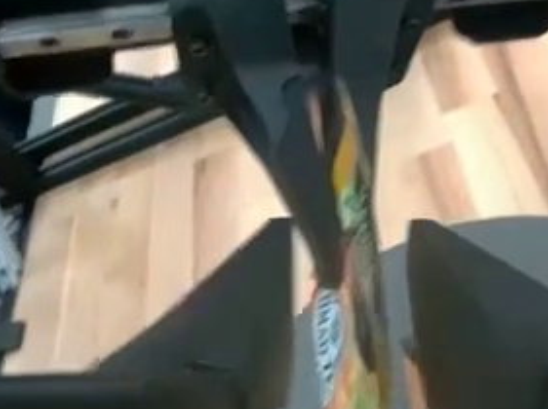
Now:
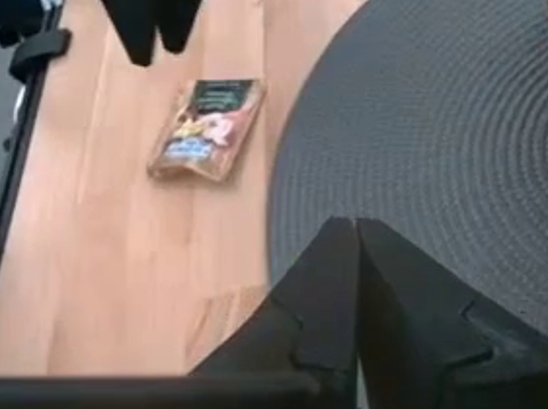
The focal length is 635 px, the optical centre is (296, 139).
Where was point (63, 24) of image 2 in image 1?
[17, 313]
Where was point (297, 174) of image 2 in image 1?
out of view
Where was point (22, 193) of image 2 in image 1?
out of view
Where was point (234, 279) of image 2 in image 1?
out of view
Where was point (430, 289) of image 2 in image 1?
on the gripper
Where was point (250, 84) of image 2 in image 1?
out of view
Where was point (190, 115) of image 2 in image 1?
out of view
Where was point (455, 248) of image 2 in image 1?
out of view
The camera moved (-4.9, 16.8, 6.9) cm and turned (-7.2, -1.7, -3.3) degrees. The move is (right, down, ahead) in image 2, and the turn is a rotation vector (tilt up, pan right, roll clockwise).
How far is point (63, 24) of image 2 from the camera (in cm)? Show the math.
Same point in image 1: (17, 313)
Lens distortion: small
Without the rotation = (17, 313) rotated by (7.2, 1.7, 3.3) degrees = (39, 213)
Disparity in y = 213 − 24 = 189 px
Pixels from centre = 213 − 139 = 74 px
Depth = (focal length × move down − pixels from centre × move ahead) ÷ disparity = (635 × 16.8 − 74 × 6.9) ÷ 189 = (10668 − 510.6) ÷ 189 = 10157.4 ÷ 189 = 53.7 cm
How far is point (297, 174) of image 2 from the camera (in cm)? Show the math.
Same point in image 1: out of view, so can't triangulate
Depth ≈ 34.4 cm
